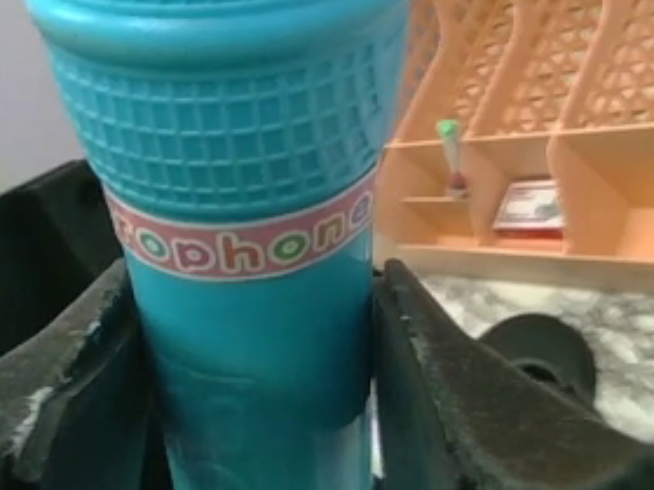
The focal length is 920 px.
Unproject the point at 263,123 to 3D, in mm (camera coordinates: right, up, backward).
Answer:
(-7, 13, -99)

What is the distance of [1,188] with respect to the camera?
0.210 meters

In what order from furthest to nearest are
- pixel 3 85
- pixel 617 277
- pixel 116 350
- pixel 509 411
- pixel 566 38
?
1. pixel 566 38
2. pixel 3 85
3. pixel 617 277
4. pixel 116 350
5. pixel 509 411

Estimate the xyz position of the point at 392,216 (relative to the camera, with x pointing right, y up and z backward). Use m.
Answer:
(0.050, 0.022, -0.704)

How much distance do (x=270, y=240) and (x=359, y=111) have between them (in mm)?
19

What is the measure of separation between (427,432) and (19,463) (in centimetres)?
3.9

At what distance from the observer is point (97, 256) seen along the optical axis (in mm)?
205

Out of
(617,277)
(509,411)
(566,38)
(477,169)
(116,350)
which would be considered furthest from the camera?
(566,38)

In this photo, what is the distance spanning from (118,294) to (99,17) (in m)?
0.048

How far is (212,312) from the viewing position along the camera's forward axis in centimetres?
11.8

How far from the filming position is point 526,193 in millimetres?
636

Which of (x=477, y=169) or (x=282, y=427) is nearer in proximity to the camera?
(x=282, y=427)

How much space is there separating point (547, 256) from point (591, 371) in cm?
7.6

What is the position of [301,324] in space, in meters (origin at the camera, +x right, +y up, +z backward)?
(-0.003, -0.010, -0.120)

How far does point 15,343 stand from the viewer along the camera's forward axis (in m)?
0.200

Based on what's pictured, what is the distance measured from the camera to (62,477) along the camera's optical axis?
97 millimetres

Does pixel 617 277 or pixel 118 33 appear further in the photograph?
pixel 617 277

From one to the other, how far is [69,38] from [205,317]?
0.134ft

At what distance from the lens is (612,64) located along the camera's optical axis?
2.248 feet

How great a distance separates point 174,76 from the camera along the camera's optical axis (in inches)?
3.71

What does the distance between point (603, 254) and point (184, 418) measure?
0.507m

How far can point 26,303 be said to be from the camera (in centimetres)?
20.4

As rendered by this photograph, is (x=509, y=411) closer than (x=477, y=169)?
Yes
